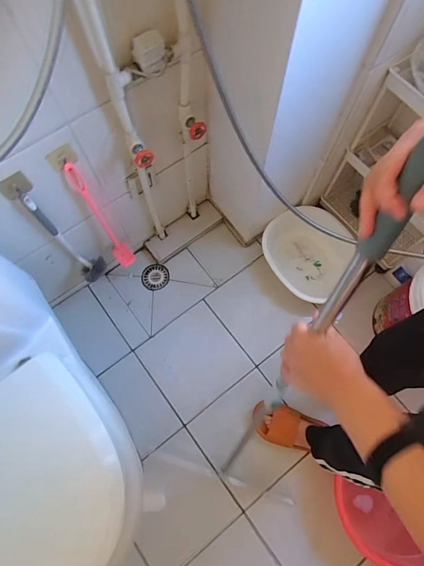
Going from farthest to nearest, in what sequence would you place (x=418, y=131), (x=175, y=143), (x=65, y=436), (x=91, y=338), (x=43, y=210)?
(x=91, y=338)
(x=175, y=143)
(x=43, y=210)
(x=65, y=436)
(x=418, y=131)

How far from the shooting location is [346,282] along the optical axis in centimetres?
38.2

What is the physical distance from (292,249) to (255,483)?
0.796 meters

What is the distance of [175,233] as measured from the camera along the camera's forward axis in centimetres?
128.7

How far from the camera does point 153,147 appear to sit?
36.67 inches

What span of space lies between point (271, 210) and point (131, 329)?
0.655 meters

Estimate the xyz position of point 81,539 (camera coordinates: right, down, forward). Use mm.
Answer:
(-250, 492, 650)

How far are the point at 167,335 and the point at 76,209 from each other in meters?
0.526

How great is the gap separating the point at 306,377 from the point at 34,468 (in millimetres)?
613

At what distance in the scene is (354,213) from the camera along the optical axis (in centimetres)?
128.3

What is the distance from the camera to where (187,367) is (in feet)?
3.853

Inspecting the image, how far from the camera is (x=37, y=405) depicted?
0.746 meters

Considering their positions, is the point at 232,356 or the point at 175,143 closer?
the point at 175,143

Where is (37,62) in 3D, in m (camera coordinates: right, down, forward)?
(-0.299, -0.377, 0.582)

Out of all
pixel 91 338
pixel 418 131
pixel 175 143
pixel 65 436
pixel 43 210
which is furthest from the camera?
pixel 91 338

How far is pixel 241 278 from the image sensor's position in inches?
49.42

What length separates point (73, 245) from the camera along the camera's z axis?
101.7cm

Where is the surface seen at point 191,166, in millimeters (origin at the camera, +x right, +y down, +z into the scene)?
(-63, -363, 1062)

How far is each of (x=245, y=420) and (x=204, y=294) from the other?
0.452m

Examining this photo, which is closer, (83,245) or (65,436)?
(65,436)

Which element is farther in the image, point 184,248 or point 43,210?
point 184,248

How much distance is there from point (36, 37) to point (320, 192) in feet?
3.191

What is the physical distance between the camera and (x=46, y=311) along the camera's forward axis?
2.679 ft
